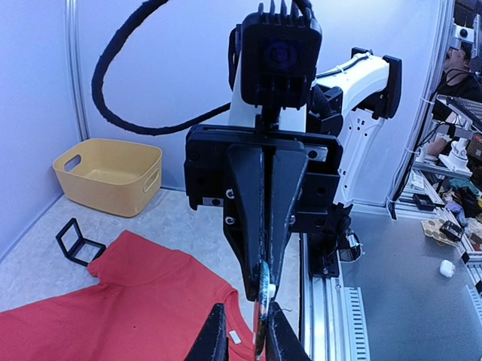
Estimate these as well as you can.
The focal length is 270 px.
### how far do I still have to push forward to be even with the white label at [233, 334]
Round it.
Something like 0.19 metres.

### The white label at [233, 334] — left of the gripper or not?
yes

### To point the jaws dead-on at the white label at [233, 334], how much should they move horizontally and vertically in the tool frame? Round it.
It's 0.01 metres left and 0.34 metres down in the gripper's frame.

